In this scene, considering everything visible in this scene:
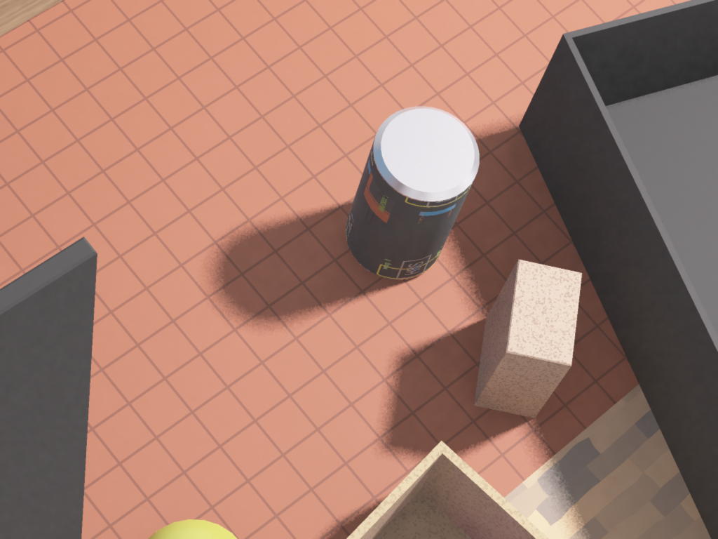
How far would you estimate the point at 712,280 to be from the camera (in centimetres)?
121.1

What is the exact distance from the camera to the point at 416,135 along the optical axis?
108.6cm

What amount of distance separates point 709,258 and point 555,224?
0.11 m

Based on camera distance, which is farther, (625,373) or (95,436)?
(625,373)

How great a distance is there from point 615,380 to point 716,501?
10.8 centimetres

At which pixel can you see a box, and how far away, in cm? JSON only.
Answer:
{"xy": [528, 339], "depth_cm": 107.3}

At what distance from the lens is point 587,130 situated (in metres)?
1.14

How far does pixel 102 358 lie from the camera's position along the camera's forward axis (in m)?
1.12

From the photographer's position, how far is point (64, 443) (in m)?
0.78

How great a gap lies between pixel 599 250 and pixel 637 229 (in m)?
0.06

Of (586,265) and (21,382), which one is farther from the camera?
(586,265)

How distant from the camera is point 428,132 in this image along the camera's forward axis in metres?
1.09

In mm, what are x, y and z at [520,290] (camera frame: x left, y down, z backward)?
(-99, 13, -1086)

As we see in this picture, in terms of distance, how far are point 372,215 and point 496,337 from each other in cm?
10.9

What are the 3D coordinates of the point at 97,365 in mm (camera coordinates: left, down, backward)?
(164, 60, -1121)

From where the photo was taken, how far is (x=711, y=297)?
1.21 m

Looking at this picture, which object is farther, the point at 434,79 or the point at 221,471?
the point at 434,79

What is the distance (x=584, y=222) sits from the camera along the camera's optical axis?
3.884 feet
